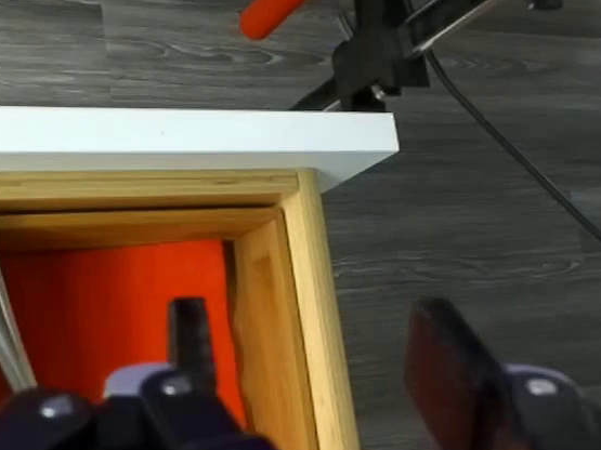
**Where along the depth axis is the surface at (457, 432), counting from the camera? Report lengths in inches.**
Estimated at 6in.

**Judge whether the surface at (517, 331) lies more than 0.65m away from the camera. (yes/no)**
Yes

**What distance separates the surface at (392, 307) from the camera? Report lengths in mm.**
Approximately 1416mm.

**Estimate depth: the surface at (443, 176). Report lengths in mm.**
The surface at (443, 176) sits about 1545mm away.

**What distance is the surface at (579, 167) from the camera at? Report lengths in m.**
Looks like 1.72m.

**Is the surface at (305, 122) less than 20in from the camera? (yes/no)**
Yes

